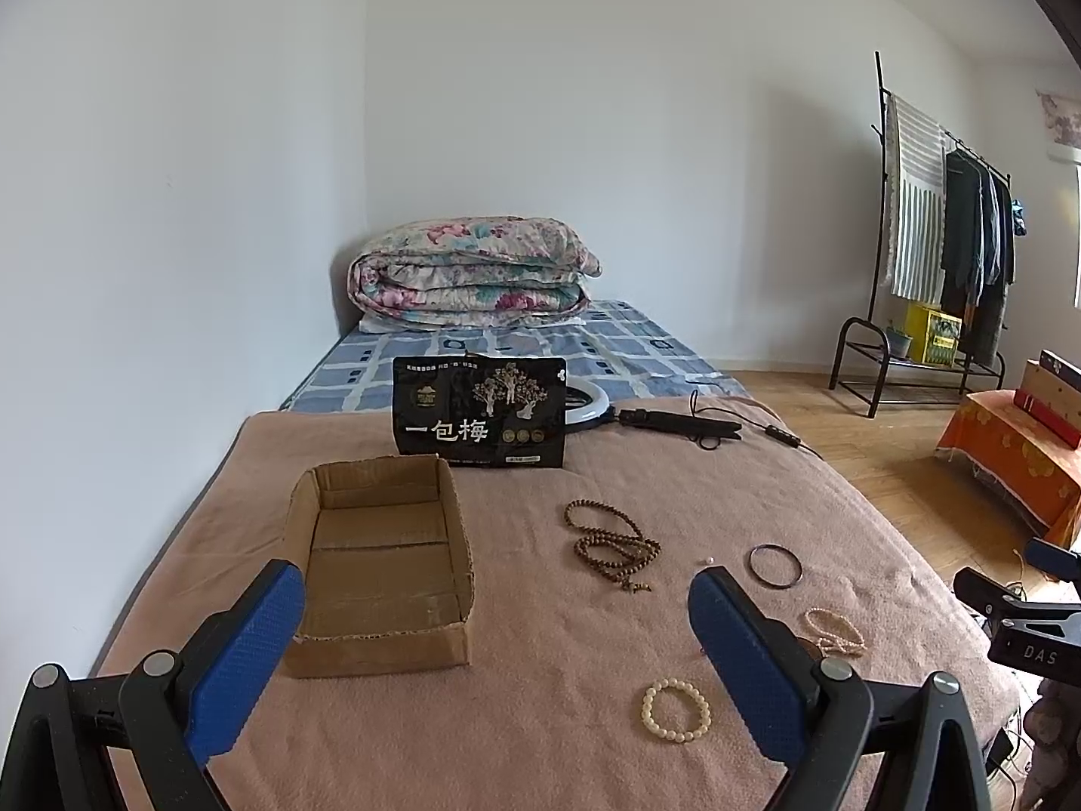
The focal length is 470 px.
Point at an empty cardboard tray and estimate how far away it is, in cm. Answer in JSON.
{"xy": [377, 562], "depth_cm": 46.5}
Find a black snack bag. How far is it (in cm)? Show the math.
Pixel: (481, 415)
Edges: (391, 407), (565, 413)
Size in the image = √((565 − 391)² + (413 − 407)²) = 174 px
Real size ≈ 23.7 cm
Depth = focal length × real size ÷ size in the image = 470 × 23.7 ÷ 174 = 64.0 cm
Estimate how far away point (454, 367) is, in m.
0.62
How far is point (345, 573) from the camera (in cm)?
44.9
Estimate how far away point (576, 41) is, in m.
1.33
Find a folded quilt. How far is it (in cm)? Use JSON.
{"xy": [472, 275], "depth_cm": 131.0}
